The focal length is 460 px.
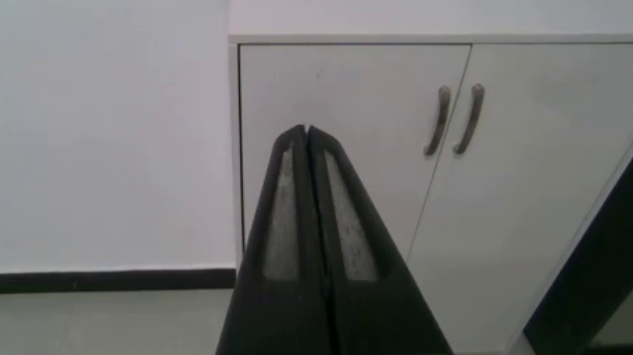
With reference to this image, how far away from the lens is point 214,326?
962mm

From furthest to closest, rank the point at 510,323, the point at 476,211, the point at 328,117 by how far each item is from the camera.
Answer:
the point at 510,323 > the point at 476,211 > the point at 328,117

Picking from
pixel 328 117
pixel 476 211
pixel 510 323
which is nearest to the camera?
pixel 328 117

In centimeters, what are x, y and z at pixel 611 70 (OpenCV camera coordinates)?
(30.1, -11.1, 49.6)

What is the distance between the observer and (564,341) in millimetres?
890

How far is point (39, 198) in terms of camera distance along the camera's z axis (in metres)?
0.808

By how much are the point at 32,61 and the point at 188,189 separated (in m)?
0.339

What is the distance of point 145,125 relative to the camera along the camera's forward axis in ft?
2.439

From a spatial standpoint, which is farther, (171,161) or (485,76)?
(171,161)

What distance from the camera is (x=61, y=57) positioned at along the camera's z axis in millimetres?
646

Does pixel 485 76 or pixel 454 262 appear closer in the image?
pixel 485 76

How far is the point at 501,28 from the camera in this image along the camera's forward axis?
1.490 feet

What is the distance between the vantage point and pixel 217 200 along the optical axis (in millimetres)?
875

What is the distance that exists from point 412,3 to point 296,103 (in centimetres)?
17.5

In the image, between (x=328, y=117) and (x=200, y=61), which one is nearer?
(x=328, y=117)

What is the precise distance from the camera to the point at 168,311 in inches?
38.32

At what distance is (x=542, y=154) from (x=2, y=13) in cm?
73.6

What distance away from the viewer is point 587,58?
1.584 feet

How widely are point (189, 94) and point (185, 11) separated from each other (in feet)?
0.448

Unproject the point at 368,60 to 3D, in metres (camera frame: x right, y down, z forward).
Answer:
(0.048, -0.113, 0.441)

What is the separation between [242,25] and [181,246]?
2.094ft

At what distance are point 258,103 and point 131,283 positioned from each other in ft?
2.331

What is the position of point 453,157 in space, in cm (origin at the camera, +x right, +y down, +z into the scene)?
(15.5, -2.4, 54.2)
